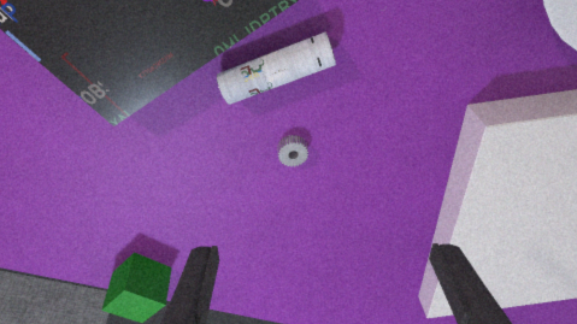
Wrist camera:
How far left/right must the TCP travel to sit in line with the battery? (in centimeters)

left by 1.8

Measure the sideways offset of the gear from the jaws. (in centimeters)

left by 0.9

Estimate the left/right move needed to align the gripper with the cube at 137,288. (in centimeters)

left by 13.2

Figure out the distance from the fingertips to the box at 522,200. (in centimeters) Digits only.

22.9

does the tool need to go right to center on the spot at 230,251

no

